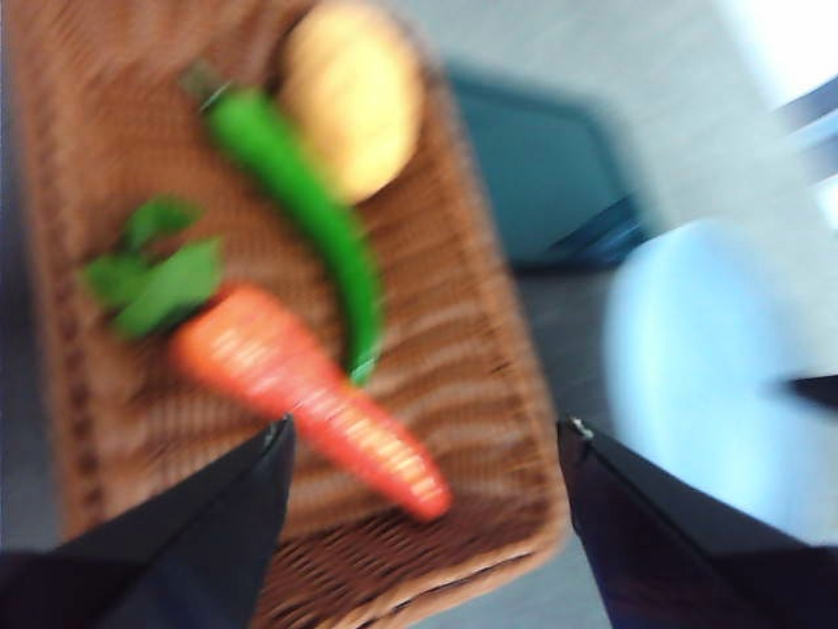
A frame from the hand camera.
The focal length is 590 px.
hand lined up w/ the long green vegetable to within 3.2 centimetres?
No.
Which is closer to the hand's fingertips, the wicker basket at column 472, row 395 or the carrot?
The carrot.
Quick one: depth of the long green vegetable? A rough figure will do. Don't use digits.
Twenty-eight centimetres.
